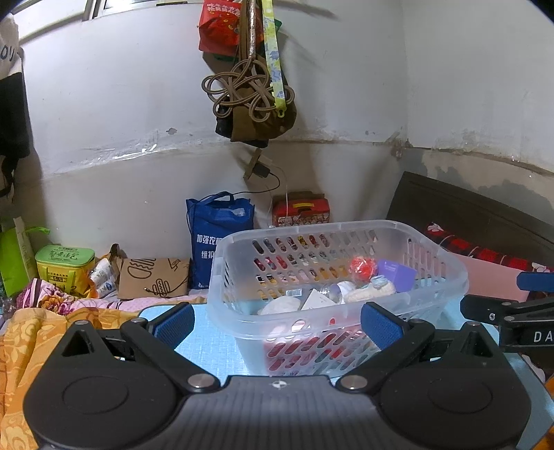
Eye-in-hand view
Along the optical axis, what's the offset from point [300, 360] to point [274, 230]? Use m.
=> Around 0.117 m.
Please give distance of point [239, 228] from point [465, 124]. Use m.
=> Around 1.084 m.
Could you estimate how far point [172, 111] is from the camera? Use m.
=> Around 0.823 m.
